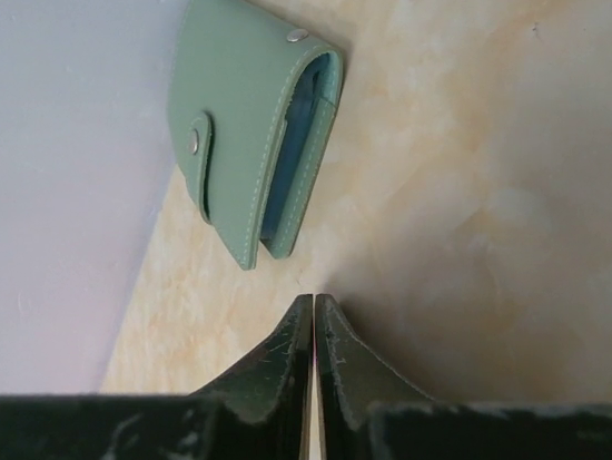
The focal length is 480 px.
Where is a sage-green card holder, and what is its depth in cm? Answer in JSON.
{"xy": [257, 71], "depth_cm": 15.6}
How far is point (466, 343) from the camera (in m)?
0.111
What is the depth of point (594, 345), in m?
0.087
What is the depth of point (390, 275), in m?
0.131
